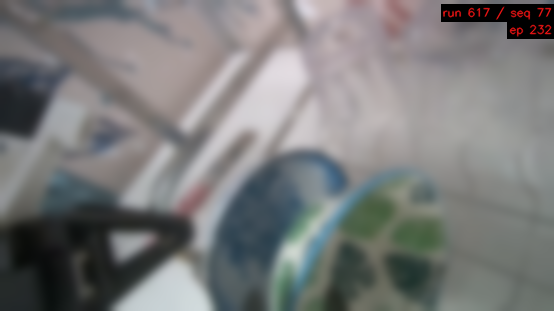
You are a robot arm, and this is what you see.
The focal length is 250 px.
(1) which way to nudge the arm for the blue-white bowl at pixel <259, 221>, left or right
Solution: Left, that's it.
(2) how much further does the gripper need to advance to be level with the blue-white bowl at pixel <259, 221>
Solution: It's 9.0 cm.
